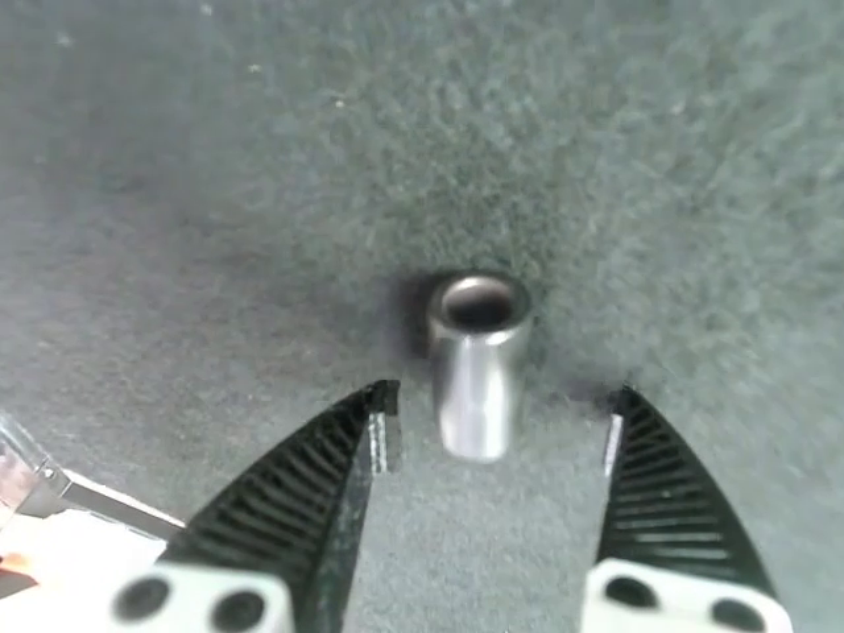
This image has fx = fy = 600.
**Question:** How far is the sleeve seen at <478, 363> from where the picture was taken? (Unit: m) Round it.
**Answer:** 0.11 metres

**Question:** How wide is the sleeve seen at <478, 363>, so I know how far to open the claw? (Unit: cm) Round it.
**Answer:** 2 centimetres

